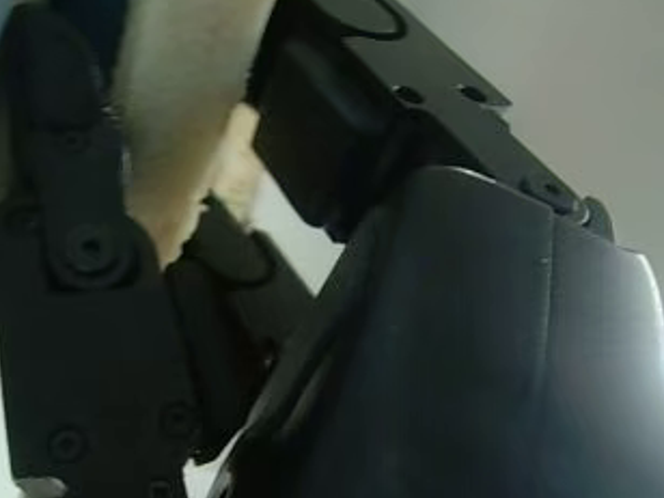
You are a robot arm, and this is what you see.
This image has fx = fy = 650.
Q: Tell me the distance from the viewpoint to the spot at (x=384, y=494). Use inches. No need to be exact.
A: 2 inches
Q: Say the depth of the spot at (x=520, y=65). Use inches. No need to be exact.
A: 171 inches
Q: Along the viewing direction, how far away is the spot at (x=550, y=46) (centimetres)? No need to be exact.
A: 420 centimetres
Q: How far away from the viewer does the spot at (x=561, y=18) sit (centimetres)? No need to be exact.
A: 419 centimetres
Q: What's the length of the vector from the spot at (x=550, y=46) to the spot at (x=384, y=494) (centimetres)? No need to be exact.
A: 448 centimetres
